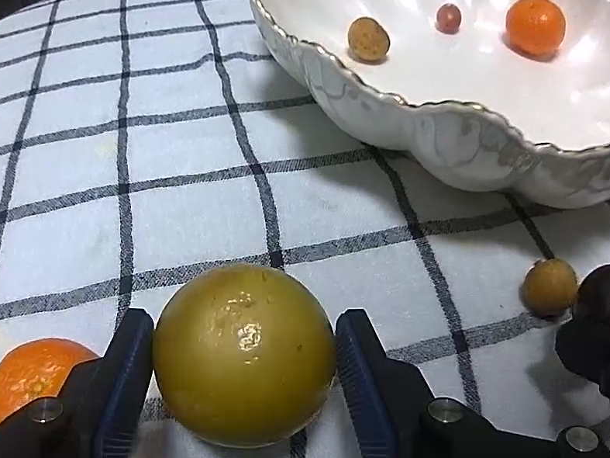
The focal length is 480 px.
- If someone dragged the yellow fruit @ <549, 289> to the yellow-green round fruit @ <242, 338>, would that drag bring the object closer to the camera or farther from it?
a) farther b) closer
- b
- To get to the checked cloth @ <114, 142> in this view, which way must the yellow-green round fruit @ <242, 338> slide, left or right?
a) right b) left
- b
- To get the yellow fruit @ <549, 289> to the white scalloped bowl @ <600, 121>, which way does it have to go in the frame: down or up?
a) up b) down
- a
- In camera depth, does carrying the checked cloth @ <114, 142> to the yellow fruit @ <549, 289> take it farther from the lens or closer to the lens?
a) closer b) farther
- a
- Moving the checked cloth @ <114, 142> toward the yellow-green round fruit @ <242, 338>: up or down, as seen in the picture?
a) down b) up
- a
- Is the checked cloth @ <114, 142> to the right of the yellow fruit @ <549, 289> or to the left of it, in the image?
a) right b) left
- b
